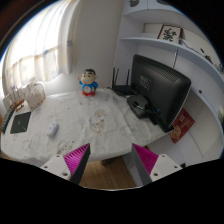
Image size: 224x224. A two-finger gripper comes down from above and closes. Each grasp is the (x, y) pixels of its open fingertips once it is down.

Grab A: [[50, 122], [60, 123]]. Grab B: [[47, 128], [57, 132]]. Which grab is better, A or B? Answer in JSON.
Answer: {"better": "B", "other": "slips"}

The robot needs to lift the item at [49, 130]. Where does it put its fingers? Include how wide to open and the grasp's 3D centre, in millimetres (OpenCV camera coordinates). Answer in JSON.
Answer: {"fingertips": [[48, 125], [56, 134]], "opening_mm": 89, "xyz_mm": [-342, 104, 404]}

